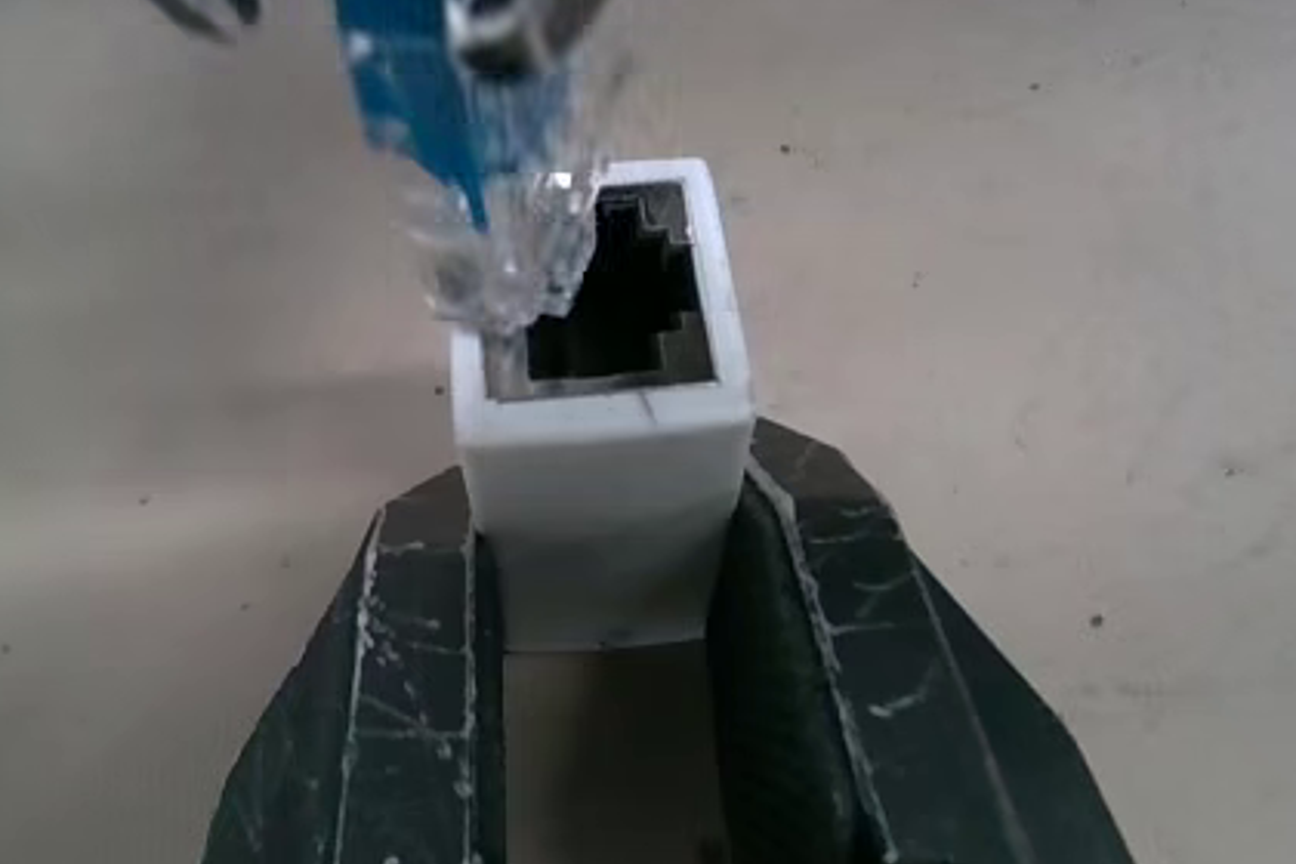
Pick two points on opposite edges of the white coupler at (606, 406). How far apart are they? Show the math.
True span ≈ 1.8 cm
Edges: (455, 425), (752, 388)
Span in the image = √((752 - 455)² + (425 - 388)²) = 299 px
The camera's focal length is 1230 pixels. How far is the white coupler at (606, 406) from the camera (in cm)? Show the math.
Depth = focal length × true span / span in the image = 1230 × 1.8 / 299 = 7.4 cm
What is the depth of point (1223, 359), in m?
0.105
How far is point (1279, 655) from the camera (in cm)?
9.3
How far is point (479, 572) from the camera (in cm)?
7.6
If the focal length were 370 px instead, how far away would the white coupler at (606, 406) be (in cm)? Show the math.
Depth = focal length × true span / span in the image = 370 × 1.8 / 299 = 2.2 cm
